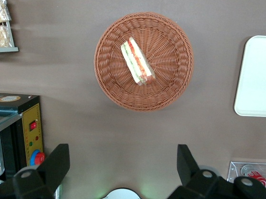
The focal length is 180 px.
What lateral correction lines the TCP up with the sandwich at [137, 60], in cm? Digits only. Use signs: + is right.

+1.1

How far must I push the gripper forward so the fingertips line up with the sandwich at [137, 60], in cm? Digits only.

35.1

